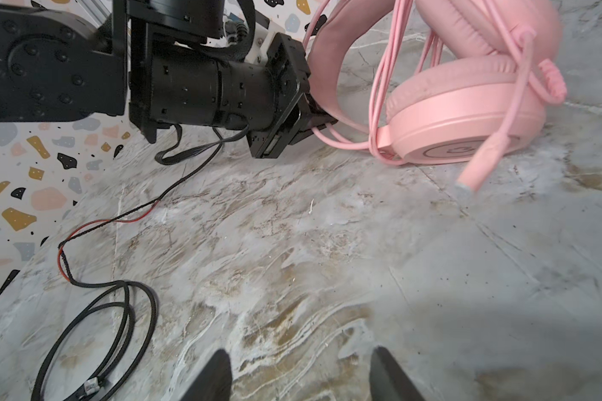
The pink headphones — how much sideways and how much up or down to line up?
0.102 m to the right, then 0.055 m up
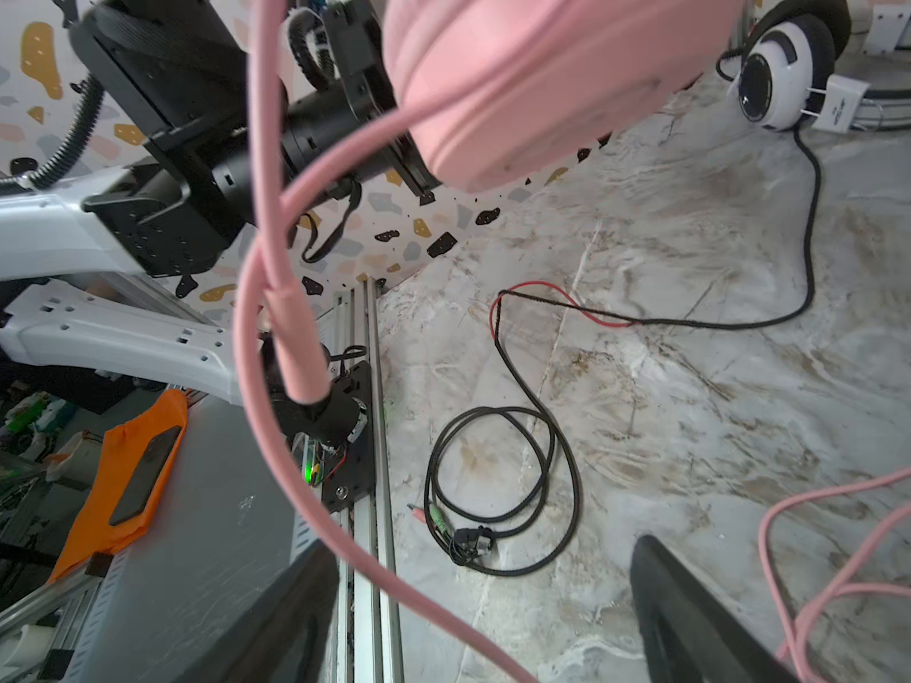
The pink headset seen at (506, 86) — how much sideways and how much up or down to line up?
0.006 m to the right, then 0.096 m up
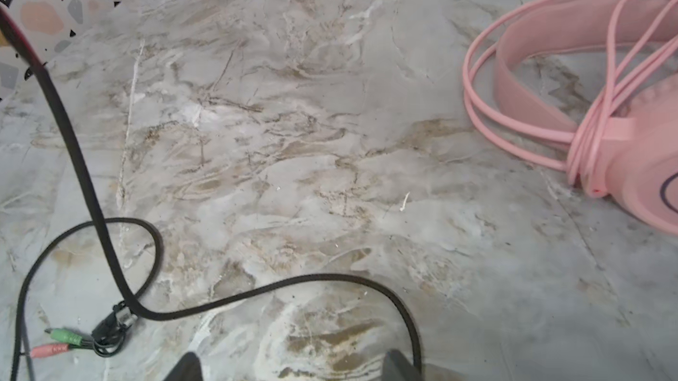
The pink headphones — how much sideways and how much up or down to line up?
0.194 m to the right, then 0.027 m up
